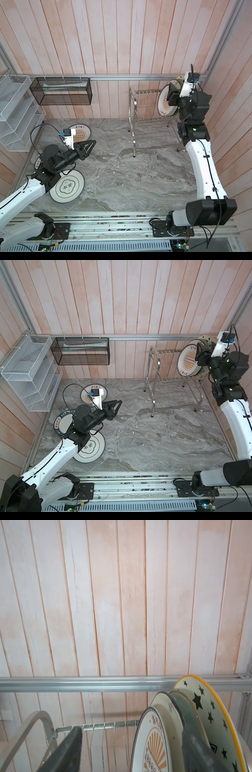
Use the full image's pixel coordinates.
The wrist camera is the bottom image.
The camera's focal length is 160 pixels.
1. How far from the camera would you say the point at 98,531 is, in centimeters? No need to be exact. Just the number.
38
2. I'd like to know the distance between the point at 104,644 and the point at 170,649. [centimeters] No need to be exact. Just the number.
18
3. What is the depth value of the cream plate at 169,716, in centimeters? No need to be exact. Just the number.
23
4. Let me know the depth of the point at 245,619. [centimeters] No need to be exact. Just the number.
38
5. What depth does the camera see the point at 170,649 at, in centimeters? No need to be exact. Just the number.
43
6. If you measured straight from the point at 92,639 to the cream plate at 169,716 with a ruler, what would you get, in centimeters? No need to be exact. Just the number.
29
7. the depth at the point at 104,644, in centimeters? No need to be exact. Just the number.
45
